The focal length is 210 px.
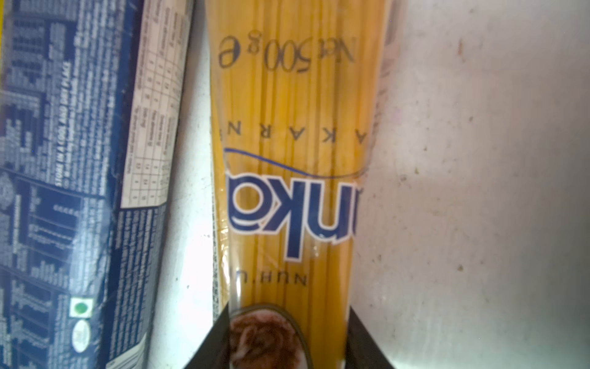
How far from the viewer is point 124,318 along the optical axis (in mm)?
97

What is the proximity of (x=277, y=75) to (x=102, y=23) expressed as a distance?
0.222 ft

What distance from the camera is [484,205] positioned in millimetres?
88

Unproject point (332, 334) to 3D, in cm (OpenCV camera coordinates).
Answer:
(1.6, 4.4, 6.5)

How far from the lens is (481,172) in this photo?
88 mm

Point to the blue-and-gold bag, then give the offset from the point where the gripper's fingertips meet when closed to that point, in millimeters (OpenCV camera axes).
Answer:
[293,159], offset (4, -57, -33)

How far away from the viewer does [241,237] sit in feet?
0.206

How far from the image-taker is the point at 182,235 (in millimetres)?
112

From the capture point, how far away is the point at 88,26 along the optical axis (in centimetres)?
7.3

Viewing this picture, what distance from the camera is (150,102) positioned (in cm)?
8.5

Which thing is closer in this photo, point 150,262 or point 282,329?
point 282,329

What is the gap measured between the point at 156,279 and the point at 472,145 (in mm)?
164

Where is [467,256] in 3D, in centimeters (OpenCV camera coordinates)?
(8.2, 3.0, 9.1)

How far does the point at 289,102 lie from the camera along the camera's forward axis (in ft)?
0.198

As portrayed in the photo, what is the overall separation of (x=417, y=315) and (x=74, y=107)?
0.165 m
